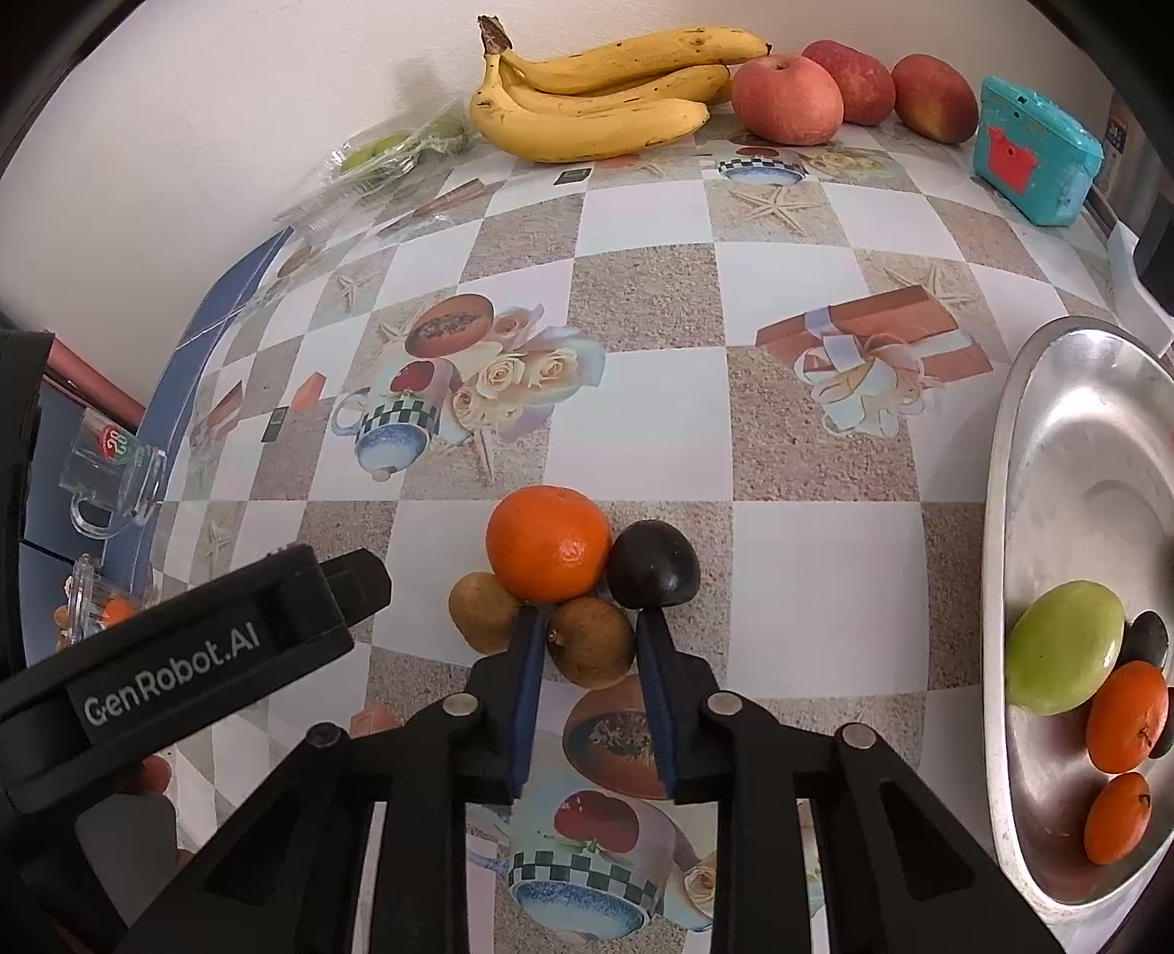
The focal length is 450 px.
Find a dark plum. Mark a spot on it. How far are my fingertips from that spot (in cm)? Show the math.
Where the fingertips would meet: at (588, 628), depth ≈ 12.9 cm
Dark plum: at (654, 566), depth ≈ 11.4 cm
Forward = object depth − fingertip depth = 11.4 − 12.9 = -1.5 cm
Right of the fingertips ≈ 1.7 cm
Down from the fingertips ≈ -2.1 cm
Distance = √(forward² + right² + down²) = √((-1.5)² + 1.7² + (-2.1)²) = 3.1 cm
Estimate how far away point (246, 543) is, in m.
0.20
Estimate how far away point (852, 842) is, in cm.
4.3
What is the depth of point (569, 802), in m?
0.12
